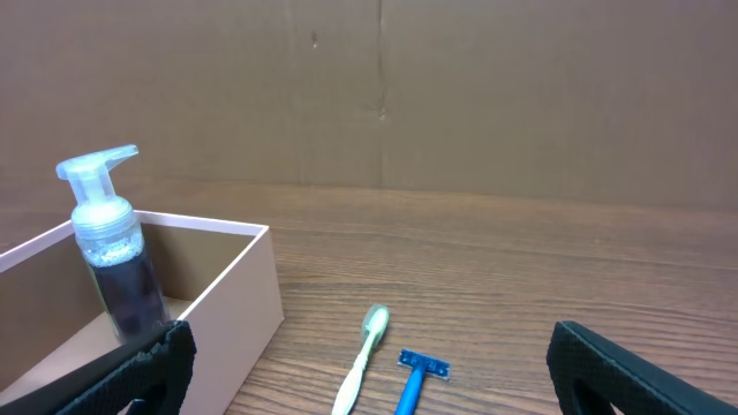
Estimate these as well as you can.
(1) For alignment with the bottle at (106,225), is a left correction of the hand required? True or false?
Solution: True.
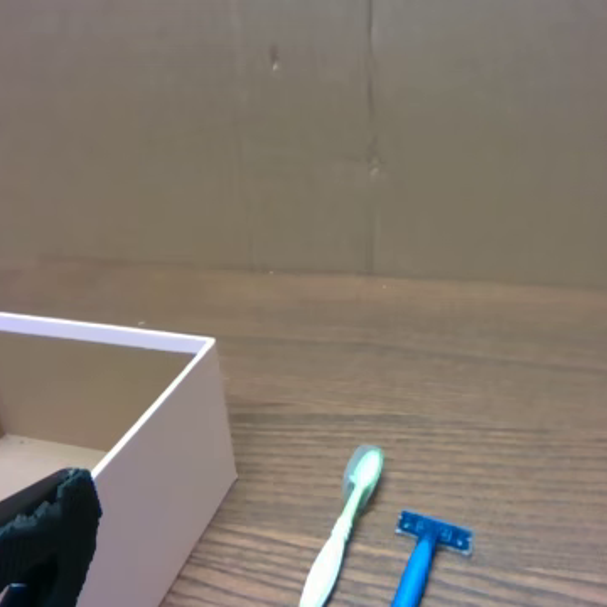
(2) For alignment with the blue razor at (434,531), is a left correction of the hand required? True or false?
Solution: False.
